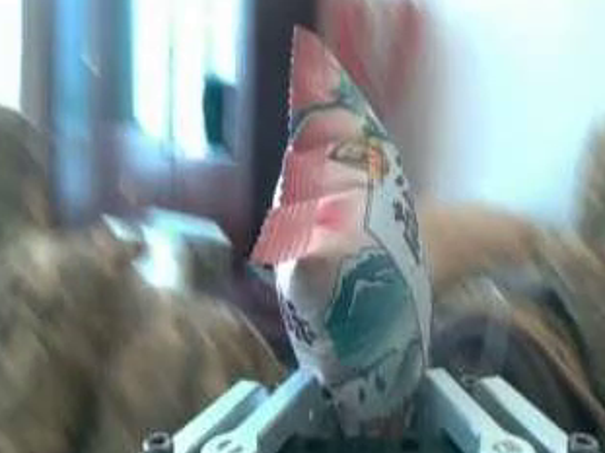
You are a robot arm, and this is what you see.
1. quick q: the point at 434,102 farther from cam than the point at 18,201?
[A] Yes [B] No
[A]
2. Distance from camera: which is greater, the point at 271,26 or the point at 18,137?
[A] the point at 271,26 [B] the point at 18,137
[A]
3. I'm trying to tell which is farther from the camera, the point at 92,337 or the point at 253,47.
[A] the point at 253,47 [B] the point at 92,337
[A]
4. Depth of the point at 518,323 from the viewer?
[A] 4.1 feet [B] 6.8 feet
[A]
